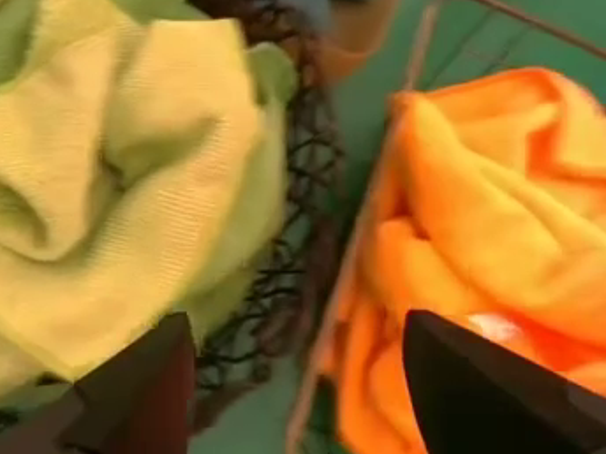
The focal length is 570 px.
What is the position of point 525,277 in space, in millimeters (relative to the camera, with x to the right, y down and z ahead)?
(118, 27, 320)

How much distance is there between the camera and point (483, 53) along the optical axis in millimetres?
484

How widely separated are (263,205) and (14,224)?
0.402ft

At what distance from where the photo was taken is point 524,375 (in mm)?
79

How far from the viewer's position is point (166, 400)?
0.263ft

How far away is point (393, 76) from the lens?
456mm

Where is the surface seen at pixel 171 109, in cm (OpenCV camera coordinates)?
(-5.2, -4.6, 22.4)

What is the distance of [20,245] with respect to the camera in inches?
8.44

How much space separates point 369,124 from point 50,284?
28.7cm

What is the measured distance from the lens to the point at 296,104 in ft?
1.071

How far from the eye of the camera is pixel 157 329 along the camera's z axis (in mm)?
95

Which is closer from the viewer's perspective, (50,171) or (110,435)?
(110,435)

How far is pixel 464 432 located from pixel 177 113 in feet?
0.571

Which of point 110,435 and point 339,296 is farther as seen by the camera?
point 339,296

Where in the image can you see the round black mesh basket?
(279, 315)

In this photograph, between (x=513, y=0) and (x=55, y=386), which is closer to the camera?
(x=55, y=386)

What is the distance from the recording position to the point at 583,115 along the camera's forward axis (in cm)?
33.9

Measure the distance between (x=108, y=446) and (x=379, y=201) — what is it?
29.7 cm
